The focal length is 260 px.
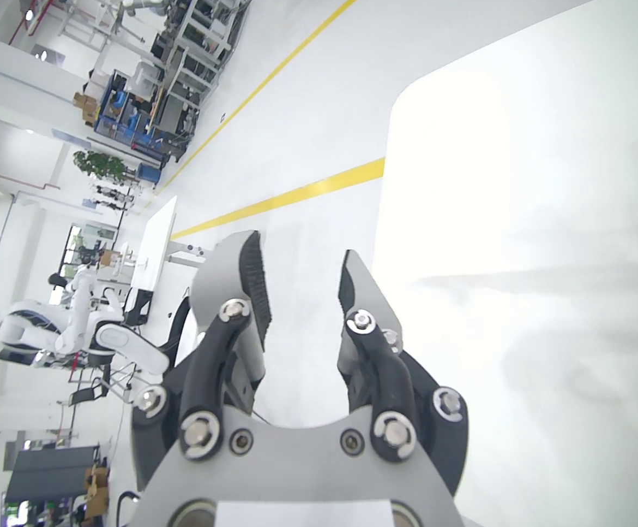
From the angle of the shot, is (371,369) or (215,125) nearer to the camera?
(371,369)

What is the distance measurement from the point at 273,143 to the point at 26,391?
6.590 meters

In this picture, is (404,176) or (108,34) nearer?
(404,176)

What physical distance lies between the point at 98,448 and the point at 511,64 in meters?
6.282

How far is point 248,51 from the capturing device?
10.022 feet

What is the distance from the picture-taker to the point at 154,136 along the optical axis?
174.71 inches

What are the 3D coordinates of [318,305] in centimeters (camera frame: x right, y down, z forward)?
(-0.4, 20.5, 130.1)

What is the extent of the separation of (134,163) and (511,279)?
6.789 metres

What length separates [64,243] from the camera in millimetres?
5151

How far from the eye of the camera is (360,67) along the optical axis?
1494mm

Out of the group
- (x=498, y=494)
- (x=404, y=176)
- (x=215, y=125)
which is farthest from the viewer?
(x=215, y=125)

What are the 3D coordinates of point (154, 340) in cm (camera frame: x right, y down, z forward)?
(-209.4, 98.5, 315.0)

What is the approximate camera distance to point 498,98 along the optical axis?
1.101ft

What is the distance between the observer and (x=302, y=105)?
1854mm

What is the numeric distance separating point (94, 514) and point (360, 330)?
5754 mm

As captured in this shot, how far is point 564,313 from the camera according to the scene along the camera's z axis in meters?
0.251

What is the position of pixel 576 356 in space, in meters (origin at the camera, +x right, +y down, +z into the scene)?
(0.236, 0.085, 0.238)

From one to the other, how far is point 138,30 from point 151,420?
654.7 cm

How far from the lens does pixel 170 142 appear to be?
14.292 feet

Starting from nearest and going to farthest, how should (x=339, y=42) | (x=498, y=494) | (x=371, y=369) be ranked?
1. (x=371, y=369)
2. (x=498, y=494)
3. (x=339, y=42)

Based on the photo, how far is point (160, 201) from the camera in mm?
4654

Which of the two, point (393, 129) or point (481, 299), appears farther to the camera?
point (393, 129)

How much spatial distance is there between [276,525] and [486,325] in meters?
0.314
